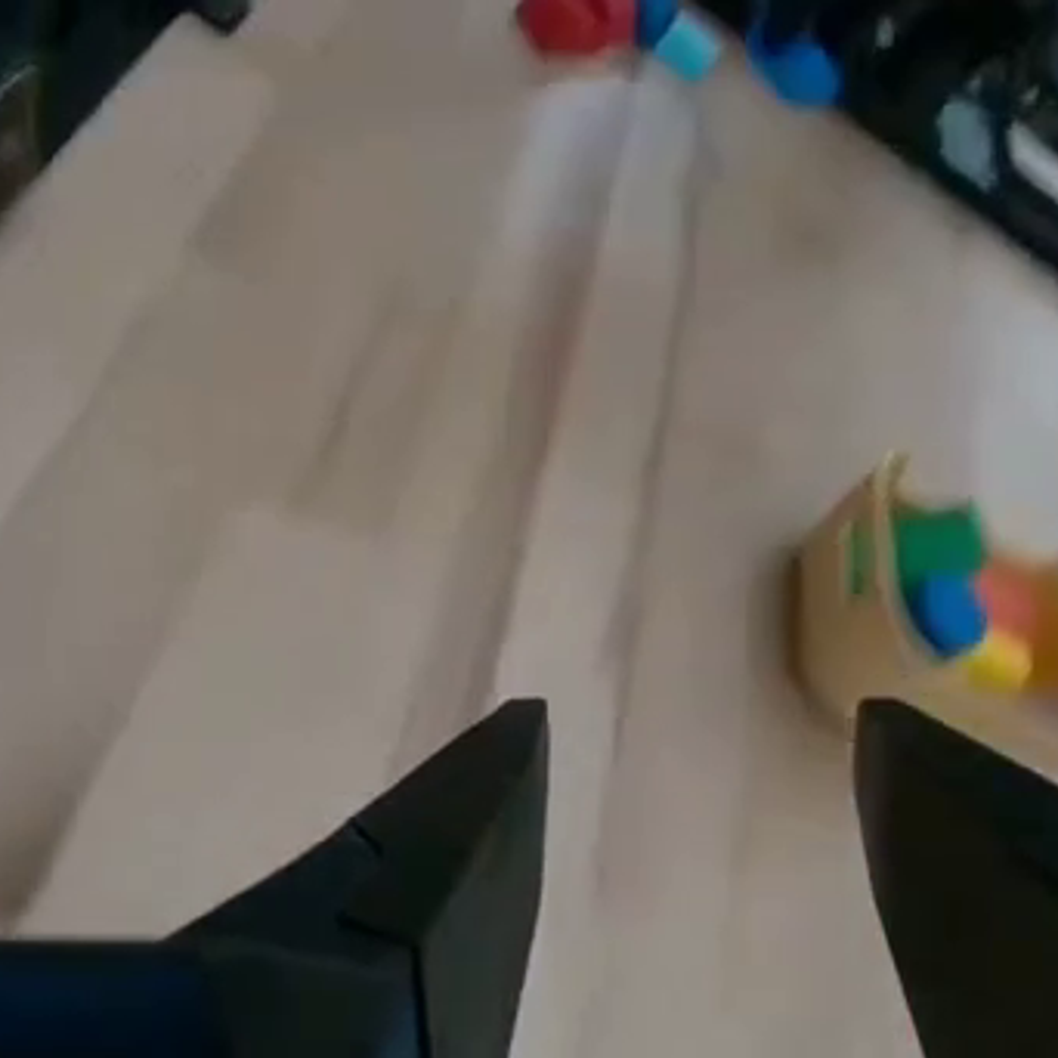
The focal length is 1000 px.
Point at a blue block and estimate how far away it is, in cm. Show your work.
Pixel: (945, 604)
Endpoints: (928, 580), (969, 649)
Size in the image = sqrt((969 - 928)^2 + (649 - 580)^2) = 80 px
Actual size: about 2.7 cm
Depth = focal length * actual size / size in the image = 1000 * 2.7 / 80 = 33.8 cm
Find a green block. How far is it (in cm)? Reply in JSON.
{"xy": [938, 536], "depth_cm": 39.4}
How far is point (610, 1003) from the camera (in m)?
0.281
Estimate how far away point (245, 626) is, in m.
0.275
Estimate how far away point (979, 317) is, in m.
0.624
